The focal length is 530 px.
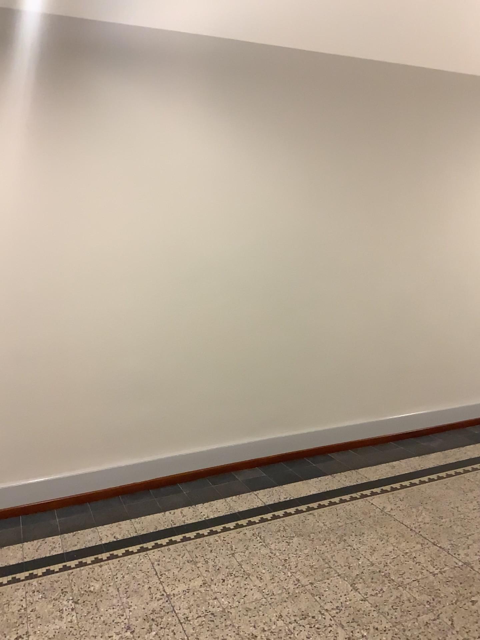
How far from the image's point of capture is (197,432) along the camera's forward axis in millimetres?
3775

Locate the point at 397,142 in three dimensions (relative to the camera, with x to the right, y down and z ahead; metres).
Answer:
(1.26, -1.36, 4.24)

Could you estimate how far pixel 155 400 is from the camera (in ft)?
11.9

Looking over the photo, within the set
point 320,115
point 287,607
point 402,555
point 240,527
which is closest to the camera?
point 287,607

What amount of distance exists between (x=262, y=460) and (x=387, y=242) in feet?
6.47

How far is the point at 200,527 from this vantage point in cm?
302

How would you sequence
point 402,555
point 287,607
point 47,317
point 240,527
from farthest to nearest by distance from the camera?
point 47,317 > point 240,527 > point 402,555 > point 287,607

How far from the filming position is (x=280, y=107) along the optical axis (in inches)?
150

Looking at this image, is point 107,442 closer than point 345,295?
Yes

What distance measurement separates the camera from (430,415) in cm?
455

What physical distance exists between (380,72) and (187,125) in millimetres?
1657

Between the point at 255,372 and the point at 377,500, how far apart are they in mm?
1200

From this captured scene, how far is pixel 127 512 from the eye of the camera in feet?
10.6

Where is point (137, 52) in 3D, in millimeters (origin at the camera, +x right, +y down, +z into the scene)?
(-643, -1651, 3377)

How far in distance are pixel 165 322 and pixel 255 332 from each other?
2.24 feet

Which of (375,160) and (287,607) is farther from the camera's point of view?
(375,160)

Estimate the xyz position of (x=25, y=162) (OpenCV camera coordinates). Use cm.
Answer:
(-127, -89, 316)

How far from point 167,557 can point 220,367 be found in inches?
55.0

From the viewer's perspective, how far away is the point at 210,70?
3582mm

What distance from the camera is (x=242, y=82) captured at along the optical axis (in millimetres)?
3686

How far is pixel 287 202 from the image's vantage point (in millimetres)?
3898

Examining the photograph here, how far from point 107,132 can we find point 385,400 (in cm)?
294

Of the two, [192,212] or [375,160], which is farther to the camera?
[375,160]
